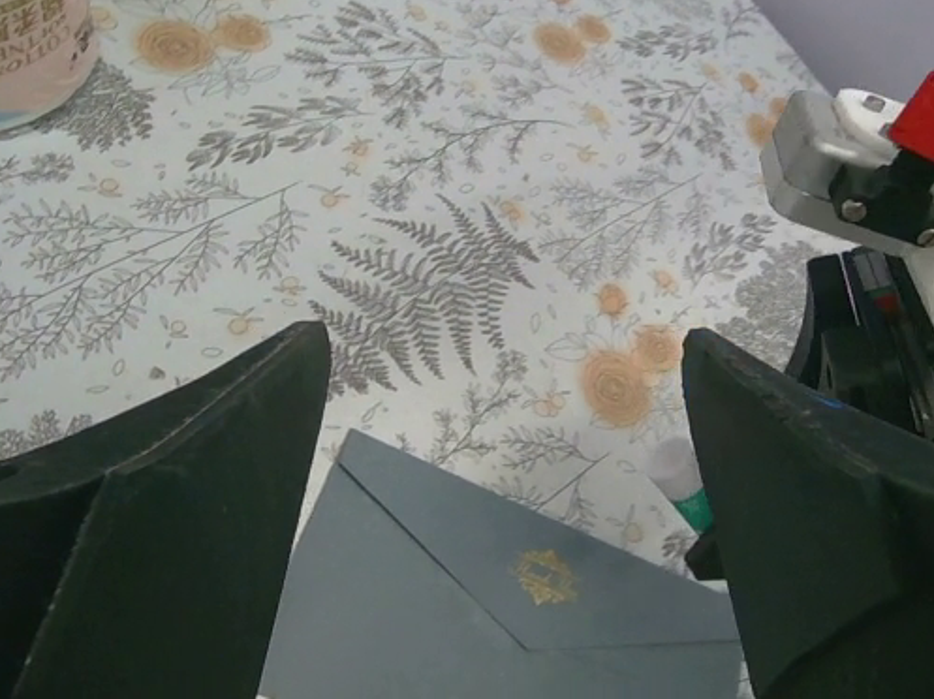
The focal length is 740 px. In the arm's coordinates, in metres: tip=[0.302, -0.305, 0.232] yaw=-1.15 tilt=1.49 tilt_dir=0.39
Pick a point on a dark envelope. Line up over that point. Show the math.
Dark envelope: pixel (431, 587)
Where the gripper would land: (313, 559)
Offset right in the picture ≈ 0.052 m
Offset up in the picture ≈ -0.007 m
Picture right, in the arm's axes = (cos(yaw), sin(yaw)) = (cos(-1.15), sin(-1.15)) = (0.408, -0.913)
Picture up, in the arm's axes = (-sin(yaw), cos(yaw)) = (0.913, 0.408)
Move = offset right × picture right + offset up × picture up = 0.052 × (0.408, -0.913) + (-0.007) × (0.913, 0.408) = (0.015, -0.050) m
Goal = tip + move = (0.302, -0.305) + (0.015, -0.050) = (0.317, -0.355) m
Length of the move = √(0.015² + (-0.050)²) = 0.052 m
Already lined up (within 0.02 m)? 0.052 ≥ 0.02, so no
